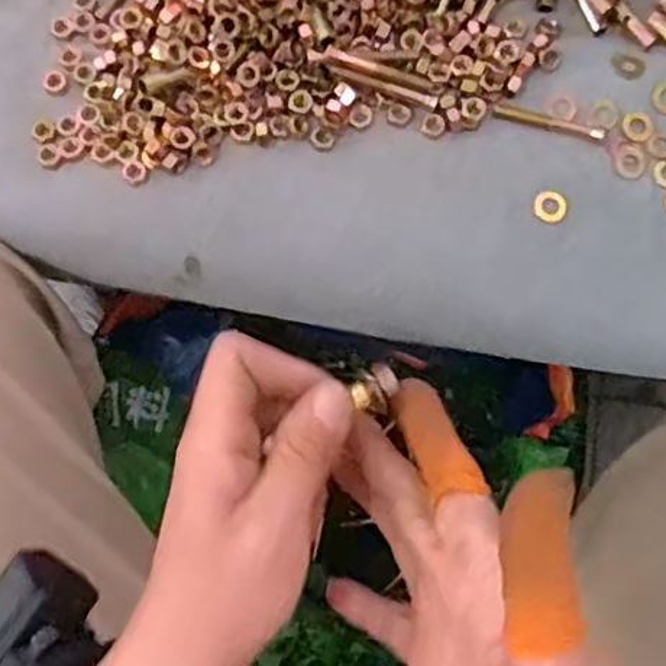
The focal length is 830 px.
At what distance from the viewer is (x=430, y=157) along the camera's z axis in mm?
424

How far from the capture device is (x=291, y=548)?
0.898 ft

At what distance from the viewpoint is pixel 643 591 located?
446mm

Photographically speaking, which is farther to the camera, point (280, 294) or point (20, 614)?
point (280, 294)

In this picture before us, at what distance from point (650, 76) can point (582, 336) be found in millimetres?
143

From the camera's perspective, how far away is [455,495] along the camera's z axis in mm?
276

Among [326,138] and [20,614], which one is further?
[326,138]

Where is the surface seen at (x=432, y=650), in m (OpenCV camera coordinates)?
(0.034, 0.108, 0.287)

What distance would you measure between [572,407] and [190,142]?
305mm

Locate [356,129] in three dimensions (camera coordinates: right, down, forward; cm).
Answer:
(1.2, -10.5, 42.7)

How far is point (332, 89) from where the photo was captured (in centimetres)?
42.3

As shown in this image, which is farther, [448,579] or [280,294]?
[280,294]

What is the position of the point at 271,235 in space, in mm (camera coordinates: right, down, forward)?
(-31, -50, 420)

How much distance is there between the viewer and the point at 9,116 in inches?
16.97

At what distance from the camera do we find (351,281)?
1.371 feet

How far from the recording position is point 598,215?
0.414 meters

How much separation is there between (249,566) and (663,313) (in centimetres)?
24.9

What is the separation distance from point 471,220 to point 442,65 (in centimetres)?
8.3

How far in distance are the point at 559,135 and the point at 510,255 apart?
0.225 ft

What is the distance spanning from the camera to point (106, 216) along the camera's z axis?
1.366ft

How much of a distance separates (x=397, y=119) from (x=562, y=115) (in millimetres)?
84
